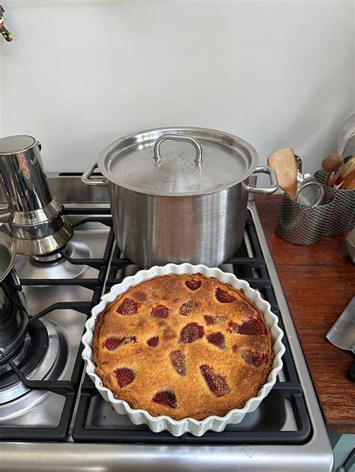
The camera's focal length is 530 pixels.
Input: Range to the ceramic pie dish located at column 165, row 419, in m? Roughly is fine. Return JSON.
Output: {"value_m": 0.66}
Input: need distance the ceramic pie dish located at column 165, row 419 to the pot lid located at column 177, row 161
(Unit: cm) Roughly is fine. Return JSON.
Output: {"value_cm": 42}
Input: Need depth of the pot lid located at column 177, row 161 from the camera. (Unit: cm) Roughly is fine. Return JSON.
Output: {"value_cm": 89}
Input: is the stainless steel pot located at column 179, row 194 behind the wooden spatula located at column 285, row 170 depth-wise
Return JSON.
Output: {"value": false}
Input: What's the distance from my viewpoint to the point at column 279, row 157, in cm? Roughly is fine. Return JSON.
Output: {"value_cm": 96}
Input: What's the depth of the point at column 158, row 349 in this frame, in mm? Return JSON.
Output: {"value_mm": 754}
